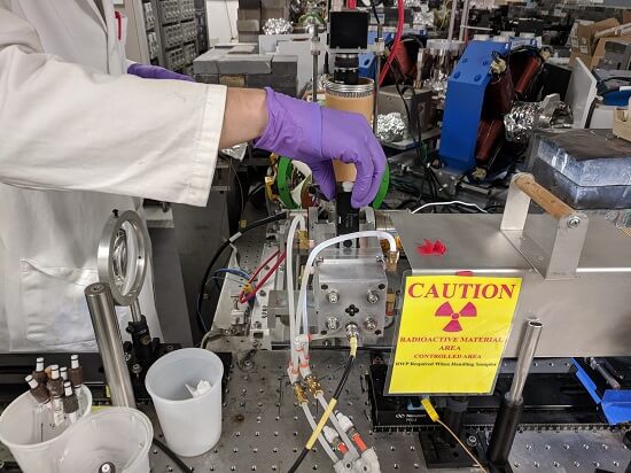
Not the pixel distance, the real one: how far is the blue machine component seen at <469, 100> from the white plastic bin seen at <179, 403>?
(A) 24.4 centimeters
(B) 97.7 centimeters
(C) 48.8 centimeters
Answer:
(B) 97.7 centimeters
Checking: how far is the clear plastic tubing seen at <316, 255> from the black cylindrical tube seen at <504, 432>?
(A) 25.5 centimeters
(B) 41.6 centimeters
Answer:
(A) 25.5 centimeters
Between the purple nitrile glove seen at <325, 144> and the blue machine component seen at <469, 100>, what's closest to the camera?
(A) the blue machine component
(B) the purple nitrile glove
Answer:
(B) the purple nitrile glove
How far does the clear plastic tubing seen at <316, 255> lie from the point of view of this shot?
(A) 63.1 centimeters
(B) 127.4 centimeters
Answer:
(A) 63.1 centimeters
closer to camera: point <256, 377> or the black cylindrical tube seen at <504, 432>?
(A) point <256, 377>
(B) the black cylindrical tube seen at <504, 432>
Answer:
(B) the black cylindrical tube seen at <504, 432>
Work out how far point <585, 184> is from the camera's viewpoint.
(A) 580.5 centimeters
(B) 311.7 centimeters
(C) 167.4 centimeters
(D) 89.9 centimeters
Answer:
(D) 89.9 centimeters
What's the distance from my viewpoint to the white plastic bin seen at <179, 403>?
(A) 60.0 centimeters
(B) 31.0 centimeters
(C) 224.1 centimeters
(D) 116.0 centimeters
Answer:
(A) 60.0 centimeters
